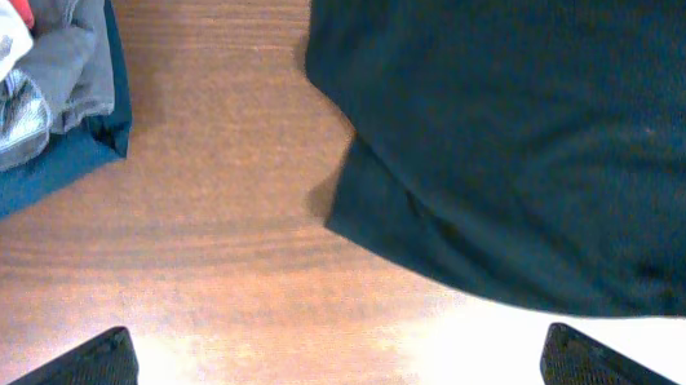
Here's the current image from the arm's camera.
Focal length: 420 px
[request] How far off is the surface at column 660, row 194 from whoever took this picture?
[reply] 36.3 centimeters
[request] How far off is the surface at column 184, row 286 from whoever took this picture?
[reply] 33.4 centimeters
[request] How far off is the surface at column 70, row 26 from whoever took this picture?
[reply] 24.8 centimeters
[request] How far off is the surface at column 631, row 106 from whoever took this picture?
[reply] 35.6 centimeters
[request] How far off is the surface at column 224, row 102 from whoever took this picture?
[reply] 32.8 centimeters
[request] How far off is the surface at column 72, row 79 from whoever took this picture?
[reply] 24.7 centimeters
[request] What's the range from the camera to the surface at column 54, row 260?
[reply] 32.4 centimeters
